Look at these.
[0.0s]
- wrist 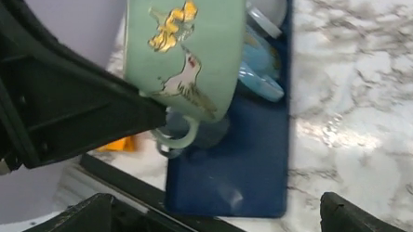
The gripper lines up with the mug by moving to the left.
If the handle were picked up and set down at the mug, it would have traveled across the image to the left.
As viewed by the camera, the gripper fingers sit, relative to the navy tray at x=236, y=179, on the left.
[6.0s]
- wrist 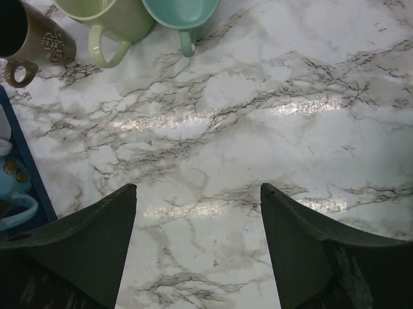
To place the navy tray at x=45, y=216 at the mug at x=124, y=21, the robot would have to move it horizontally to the right in the image.
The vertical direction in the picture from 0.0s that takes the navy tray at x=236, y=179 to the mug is up.
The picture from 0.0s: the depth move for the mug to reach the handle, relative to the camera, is farther
